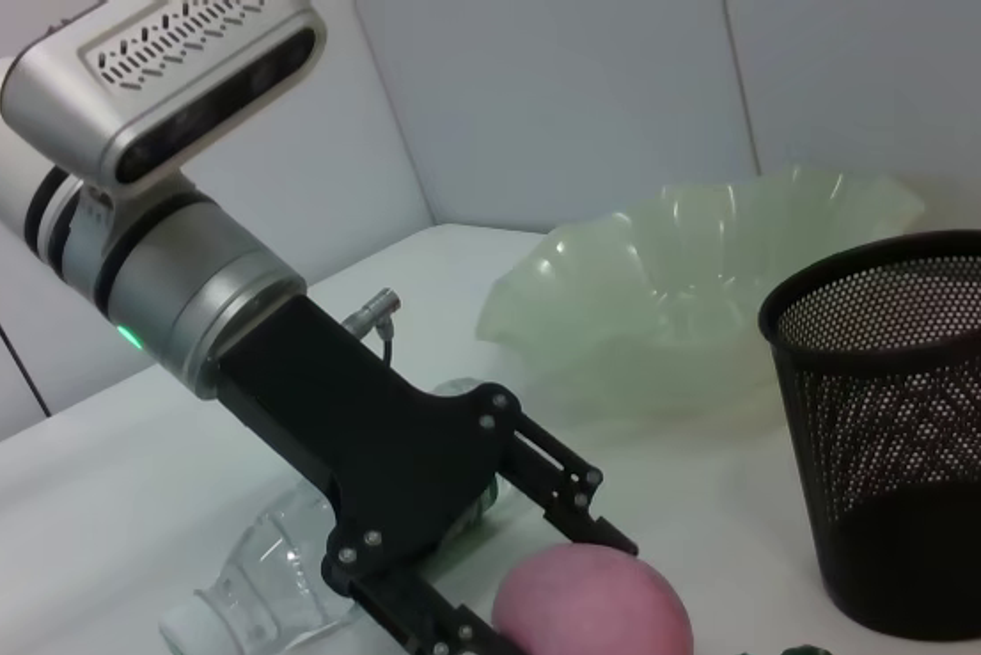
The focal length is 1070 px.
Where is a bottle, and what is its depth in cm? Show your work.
Location: (268, 602)
Edges: (232, 551), (297, 645)
Span in the image = √((297 − 232)² + (645 − 551)²) = 114 px
Actual span ≈ 4.9 cm
Depth = focal length × actual span ÷ span in the image = 1070 × 4.9 ÷ 114 = 46.0 cm
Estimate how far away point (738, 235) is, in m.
0.61
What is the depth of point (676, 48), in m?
0.63
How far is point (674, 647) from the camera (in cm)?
33.1
